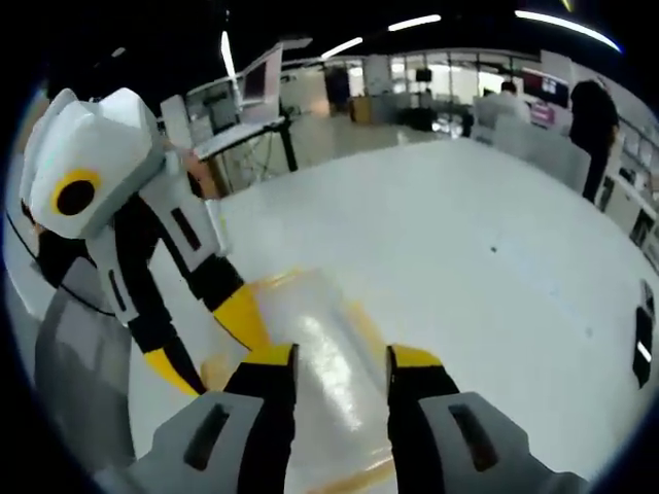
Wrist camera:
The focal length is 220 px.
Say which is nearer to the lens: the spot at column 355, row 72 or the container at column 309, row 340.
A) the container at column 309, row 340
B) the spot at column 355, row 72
A)
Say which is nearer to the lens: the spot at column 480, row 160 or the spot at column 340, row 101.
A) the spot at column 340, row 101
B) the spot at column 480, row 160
B)
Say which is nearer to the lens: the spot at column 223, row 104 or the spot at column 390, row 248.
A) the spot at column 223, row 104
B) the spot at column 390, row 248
B)
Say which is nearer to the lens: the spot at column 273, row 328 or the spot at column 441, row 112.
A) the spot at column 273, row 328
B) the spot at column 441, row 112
A)
